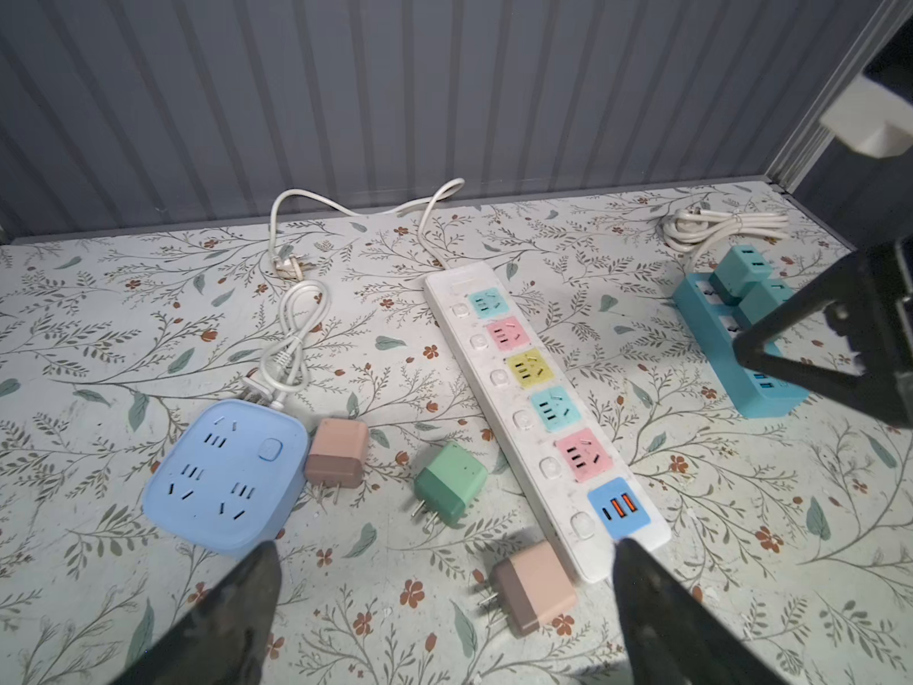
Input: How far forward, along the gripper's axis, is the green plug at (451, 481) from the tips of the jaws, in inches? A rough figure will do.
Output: I'd say 6 in.
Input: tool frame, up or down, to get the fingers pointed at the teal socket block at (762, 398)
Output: In the tool frame, pointing straight at the teal socket block at (762, 398) requires the gripper to move down.
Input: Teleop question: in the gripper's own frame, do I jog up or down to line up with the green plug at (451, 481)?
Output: In the gripper's frame, the vertical direction toward the green plug at (451, 481) is down.
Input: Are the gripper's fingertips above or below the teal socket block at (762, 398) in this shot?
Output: In the shot, the gripper's fingertips are below the teal socket block at (762, 398).
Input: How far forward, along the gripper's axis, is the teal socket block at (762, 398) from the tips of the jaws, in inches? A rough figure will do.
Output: I'd say 9 in.
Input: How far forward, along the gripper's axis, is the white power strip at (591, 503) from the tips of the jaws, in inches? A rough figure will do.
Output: I'd say 6 in.
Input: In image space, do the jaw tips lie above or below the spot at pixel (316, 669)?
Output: In the camera image, the jaw tips are above the spot at pixel (316, 669).
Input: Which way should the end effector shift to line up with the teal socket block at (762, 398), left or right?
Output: Right!
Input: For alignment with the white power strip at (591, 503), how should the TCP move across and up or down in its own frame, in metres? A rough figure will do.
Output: Move the gripper 0.11 m right and 0.14 m down.
